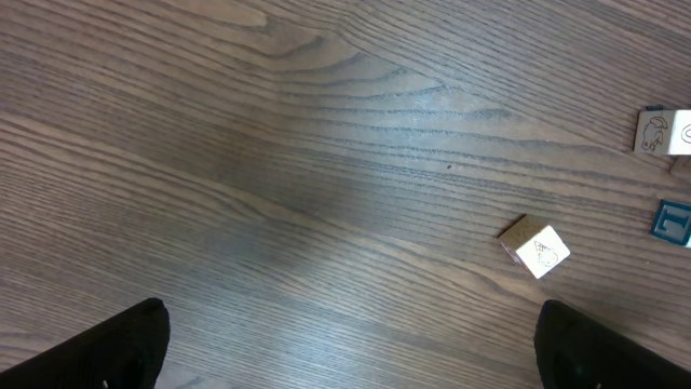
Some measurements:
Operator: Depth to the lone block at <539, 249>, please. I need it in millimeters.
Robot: roughly 249 millimeters
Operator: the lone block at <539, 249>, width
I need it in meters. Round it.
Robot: roughly 0.03 meters
